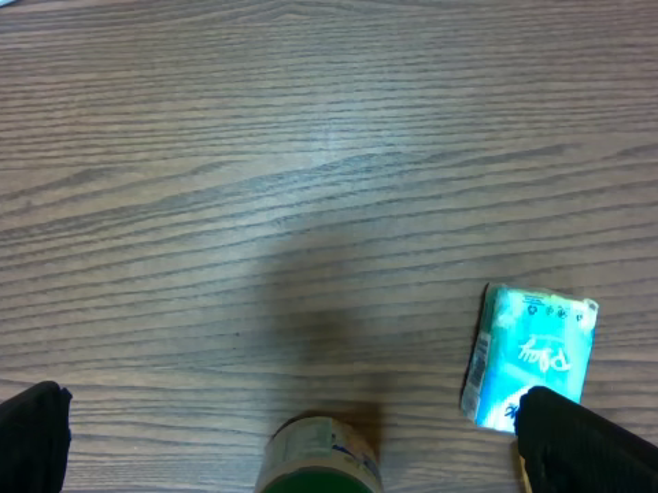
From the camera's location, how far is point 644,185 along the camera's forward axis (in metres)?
0.25

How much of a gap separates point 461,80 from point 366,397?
187mm

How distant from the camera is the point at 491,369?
23.3cm

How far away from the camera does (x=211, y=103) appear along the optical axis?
0.818 feet

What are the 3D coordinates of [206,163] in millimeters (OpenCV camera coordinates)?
(-70, -47, 251)

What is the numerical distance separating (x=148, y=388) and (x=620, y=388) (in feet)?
0.89

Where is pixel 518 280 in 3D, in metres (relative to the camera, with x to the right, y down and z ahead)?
(0.106, 0.019, 0.255)

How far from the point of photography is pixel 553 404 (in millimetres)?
86

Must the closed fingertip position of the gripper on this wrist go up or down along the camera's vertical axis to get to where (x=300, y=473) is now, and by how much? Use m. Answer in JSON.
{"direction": "down", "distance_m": 0.063}

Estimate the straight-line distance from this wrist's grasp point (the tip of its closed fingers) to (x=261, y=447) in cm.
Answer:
18.6

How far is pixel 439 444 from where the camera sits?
0.26 metres

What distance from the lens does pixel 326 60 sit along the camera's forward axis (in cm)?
24.9

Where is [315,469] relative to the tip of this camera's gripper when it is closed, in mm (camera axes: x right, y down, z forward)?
(-1, 61, 96)

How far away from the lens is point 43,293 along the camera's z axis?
0.831ft

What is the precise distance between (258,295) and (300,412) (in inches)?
2.87

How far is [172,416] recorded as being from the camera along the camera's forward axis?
0.26 metres

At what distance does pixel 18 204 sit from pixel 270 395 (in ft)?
0.61

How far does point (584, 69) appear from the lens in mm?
250

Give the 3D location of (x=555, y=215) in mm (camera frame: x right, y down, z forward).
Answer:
(126, -17, 254)

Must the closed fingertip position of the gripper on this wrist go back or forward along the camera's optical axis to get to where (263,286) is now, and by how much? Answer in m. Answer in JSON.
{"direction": "forward", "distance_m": 0.159}

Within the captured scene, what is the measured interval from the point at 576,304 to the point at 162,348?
0.22m

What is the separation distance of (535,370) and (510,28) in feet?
0.61
